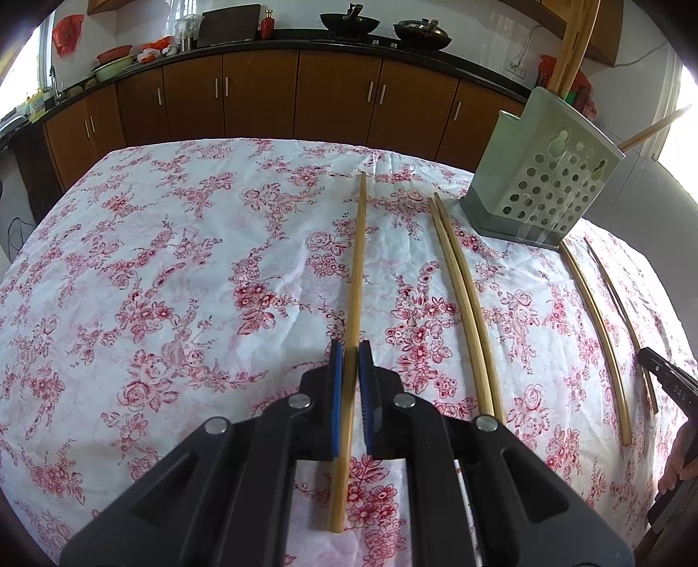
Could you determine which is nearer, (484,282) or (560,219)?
(484,282)

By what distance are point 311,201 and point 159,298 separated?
5.34 inches

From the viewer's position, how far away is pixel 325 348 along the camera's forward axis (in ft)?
0.435

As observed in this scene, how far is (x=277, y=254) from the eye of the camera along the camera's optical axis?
167 mm

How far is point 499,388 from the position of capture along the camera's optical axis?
127 millimetres

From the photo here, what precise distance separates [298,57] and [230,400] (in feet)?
4.424

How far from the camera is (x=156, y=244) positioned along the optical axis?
157mm

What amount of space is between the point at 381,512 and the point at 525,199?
24.7 centimetres

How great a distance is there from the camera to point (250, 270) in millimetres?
156

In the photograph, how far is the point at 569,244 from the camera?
0.258 metres

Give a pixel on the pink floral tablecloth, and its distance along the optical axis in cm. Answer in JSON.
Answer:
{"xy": [175, 262], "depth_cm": 15.0}

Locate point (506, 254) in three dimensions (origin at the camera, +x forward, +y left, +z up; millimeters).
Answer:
(210, -143, 27)

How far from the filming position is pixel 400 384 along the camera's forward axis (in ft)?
0.286

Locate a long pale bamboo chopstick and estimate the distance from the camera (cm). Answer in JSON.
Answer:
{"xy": [356, 279], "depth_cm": 16.2}

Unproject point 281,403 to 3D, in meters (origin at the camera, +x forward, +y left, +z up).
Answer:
(0.072, 0.020, -0.035)

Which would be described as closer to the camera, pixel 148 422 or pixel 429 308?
pixel 148 422

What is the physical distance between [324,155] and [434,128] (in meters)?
1.199

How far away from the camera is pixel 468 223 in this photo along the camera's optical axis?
0.228 metres
